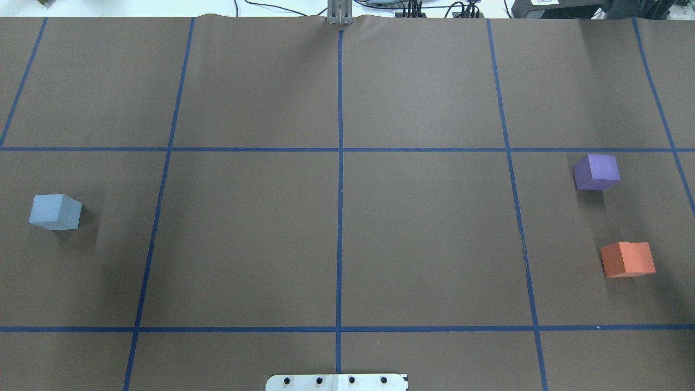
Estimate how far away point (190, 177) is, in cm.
86.6
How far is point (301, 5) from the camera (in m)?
1.203
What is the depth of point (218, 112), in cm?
93.3
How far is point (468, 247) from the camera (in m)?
0.821
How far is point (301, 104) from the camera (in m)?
0.944
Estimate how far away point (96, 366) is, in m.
0.728
